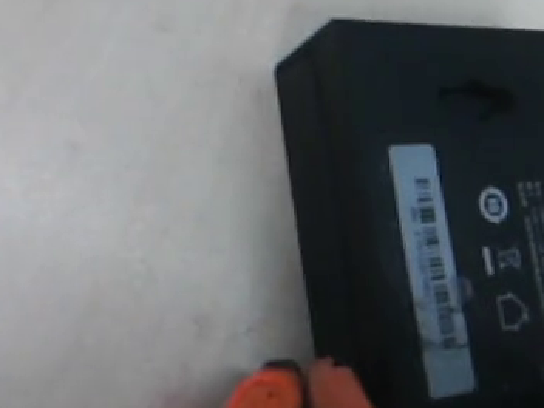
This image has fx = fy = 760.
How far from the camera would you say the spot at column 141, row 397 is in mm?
118 millimeters
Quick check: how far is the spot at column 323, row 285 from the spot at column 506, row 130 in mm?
41 millimeters
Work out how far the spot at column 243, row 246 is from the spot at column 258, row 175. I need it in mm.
13 millimeters
